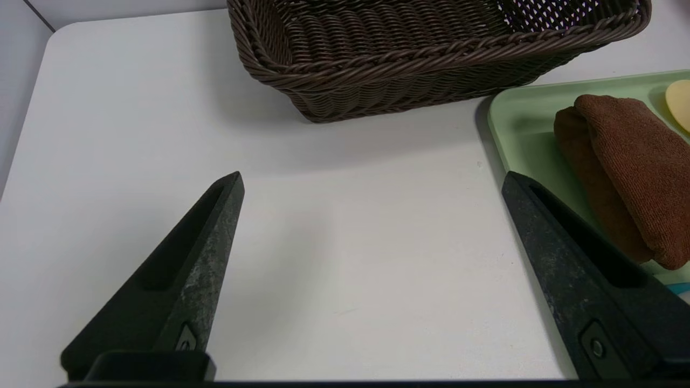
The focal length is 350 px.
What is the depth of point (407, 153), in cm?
31.0
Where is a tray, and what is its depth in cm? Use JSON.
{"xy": [523, 109], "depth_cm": 32.5}
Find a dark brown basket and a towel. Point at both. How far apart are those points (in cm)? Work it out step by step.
Dark brown basket: at (363, 57), depth ≈ 22.3 cm
Towel: at (626, 154), depth ≈ 23.9 cm
Offset in the image plane ≈ 19.4 cm
Depth offset = 23.9 - 22.3 = 1.6 cm
Straight-line distance = √(offset in the image plane² + depth offset²) = √(19.4² + 1.6²) = 19.5 cm
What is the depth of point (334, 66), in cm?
22.2
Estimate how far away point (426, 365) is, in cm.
24.1
